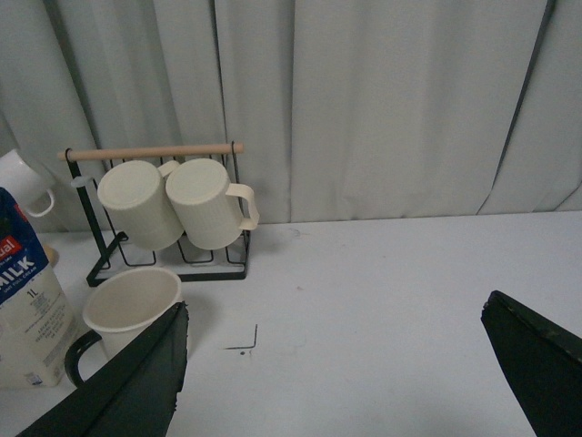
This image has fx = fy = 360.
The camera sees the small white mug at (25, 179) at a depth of 18.5 inches.
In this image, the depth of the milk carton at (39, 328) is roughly 13.6 inches.
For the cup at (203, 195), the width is 3.5 inches.
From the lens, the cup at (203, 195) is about 16.3 inches away.
